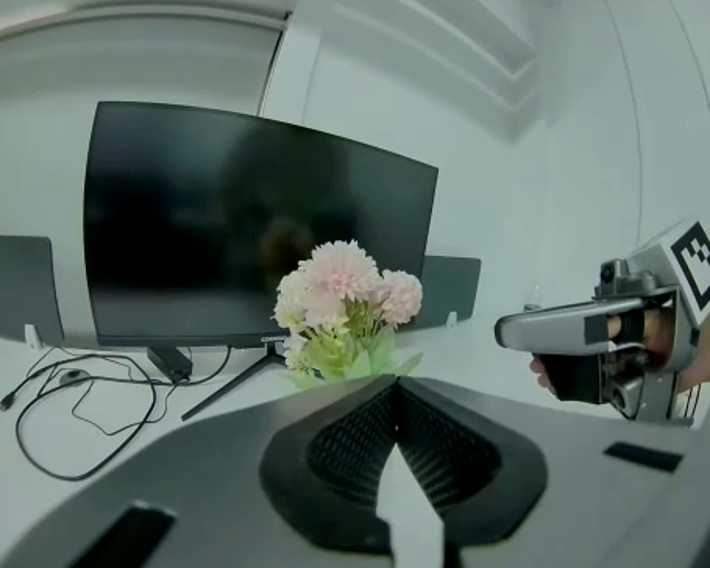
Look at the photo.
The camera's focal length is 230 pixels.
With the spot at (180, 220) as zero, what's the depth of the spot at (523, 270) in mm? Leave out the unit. 596
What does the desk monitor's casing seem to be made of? It seems to be made of dark plastic.
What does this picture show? It shows a gripper facing a bunch of pale flowers in front of a switched-off monitor on a white desk.
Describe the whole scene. A white desk holds a large dark monitor, with a bunch of pale pink and white flowers in front of it and loose black cables to the left. A gripper reaches in from the bottom of the view, and a hand holds another gripper-like device with a black and white marker on the right. The walls behind are pale.
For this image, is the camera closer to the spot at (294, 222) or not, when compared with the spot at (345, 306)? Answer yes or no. no
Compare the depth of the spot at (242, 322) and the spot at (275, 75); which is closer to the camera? spot at (242, 322)
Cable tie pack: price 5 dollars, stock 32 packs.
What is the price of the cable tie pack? The cable tie pack costs 5 dollars.
